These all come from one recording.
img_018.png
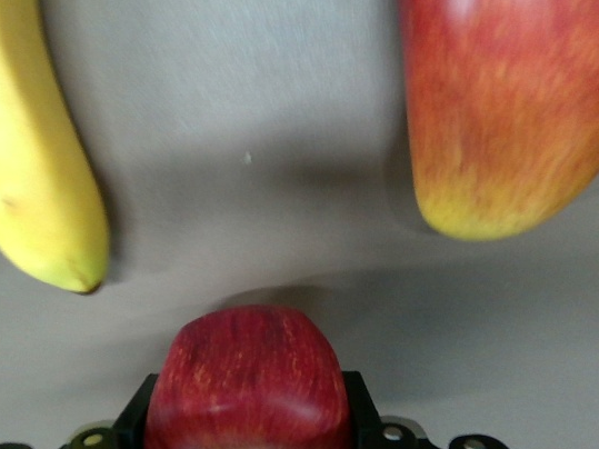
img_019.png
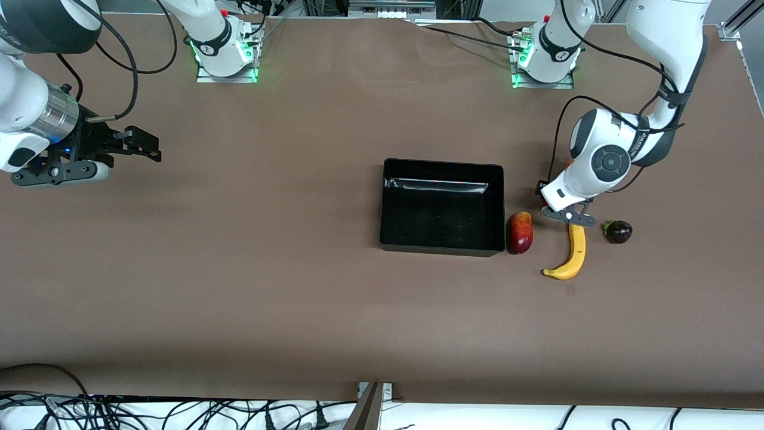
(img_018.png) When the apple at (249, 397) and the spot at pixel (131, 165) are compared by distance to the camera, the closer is the apple at (249, 397).
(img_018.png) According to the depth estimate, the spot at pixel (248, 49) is 15.0 centimetres from the camera.
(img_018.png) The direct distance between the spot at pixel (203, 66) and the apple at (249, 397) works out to 11.1 centimetres.
